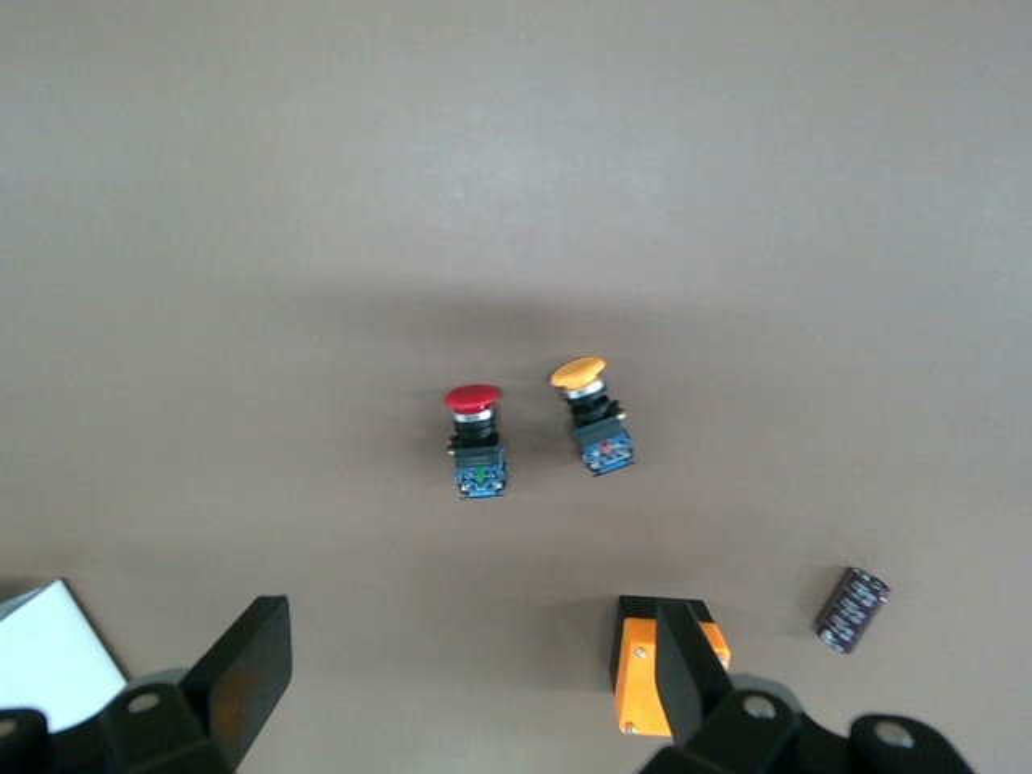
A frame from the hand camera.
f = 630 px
After mirroring the image left-to-right, would the red button at (476, 437) sit to the right or left of the small black cylinder at (850, 607)? Right.
For the red button at (476, 437) to have a larger x coordinate than the small black cylinder at (850, 607), which way must the x-axis increase across the image: right or left? Left.
